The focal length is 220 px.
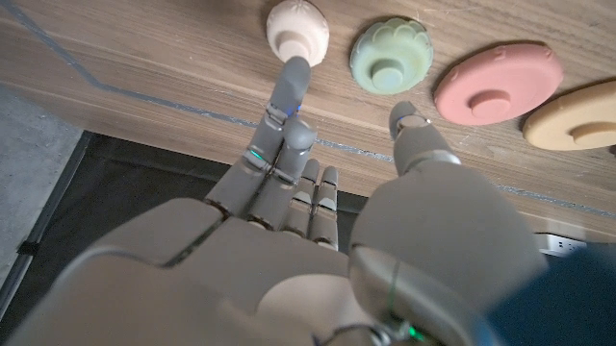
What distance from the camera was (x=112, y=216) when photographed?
0.500 meters

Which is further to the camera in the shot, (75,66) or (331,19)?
(75,66)

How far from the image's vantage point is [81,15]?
20.2cm

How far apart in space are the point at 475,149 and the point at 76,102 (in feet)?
2.133

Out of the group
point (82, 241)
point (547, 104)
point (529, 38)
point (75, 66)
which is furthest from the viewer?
point (82, 241)

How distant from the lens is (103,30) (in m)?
0.214

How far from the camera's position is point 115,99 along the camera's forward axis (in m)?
0.344

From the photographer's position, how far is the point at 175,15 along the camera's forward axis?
18.4 centimetres

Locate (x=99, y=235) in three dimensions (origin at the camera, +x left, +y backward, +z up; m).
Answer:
(0.480, -0.487, -0.116)

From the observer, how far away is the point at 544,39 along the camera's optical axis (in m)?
0.150

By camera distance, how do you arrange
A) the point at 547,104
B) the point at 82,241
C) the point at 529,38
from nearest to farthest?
the point at 529,38
the point at 547,104
the point at 82,241

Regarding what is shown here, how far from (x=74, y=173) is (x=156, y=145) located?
8.00 inches

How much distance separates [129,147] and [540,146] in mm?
758

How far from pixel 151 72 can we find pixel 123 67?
0.122ft

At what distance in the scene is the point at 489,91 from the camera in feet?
0.575

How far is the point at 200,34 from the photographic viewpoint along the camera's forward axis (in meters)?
0.198

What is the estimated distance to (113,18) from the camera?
0.199m

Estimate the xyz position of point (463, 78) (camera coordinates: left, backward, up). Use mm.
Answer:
(-121, -171, 75)

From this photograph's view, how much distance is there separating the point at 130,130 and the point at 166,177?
12.1cm

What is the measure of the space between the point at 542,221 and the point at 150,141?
97.2cm

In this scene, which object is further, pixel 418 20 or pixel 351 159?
pixel 351 159

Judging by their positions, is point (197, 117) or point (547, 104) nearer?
point (547, 104)

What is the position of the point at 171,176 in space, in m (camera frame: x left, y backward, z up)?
(0.347, -0.535, 0.010)
